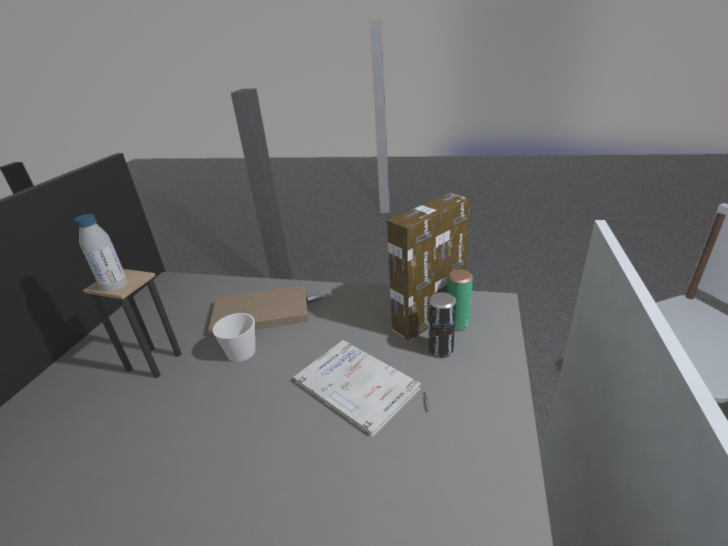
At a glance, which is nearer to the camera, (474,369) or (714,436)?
(714,436)

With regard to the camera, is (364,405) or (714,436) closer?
(714,436)

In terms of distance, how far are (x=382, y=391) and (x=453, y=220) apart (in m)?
0.376

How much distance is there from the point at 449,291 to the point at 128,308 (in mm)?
643

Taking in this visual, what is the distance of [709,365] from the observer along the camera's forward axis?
1370mm

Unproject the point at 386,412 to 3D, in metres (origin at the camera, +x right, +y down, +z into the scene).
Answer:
(0.040, 0.250, 0.758)

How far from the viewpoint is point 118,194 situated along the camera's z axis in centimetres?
111.8

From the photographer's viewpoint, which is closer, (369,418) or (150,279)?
(369,418)

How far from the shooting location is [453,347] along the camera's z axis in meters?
0.889

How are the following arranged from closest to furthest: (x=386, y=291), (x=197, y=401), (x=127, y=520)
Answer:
(x=127, y=520), (x=197, y=401), (x=386, y=291)

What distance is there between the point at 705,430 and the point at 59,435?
100.7cm

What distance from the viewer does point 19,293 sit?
880 mm

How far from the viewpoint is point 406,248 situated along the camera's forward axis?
822 millimetres

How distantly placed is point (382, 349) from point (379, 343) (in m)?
0.023

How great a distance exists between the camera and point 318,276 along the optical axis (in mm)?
2930

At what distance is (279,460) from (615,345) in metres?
0.632

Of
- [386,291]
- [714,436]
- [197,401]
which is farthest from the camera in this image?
[386,291]

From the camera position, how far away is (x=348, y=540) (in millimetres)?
588

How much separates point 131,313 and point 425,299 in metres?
0.590

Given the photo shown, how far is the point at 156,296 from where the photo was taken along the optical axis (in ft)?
2.847

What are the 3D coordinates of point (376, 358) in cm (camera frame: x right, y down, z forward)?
(2.6, 17.9, 87.9)

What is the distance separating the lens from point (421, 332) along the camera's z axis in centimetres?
95.8

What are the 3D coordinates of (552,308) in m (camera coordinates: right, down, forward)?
(1.083, 0.206, 2.428)
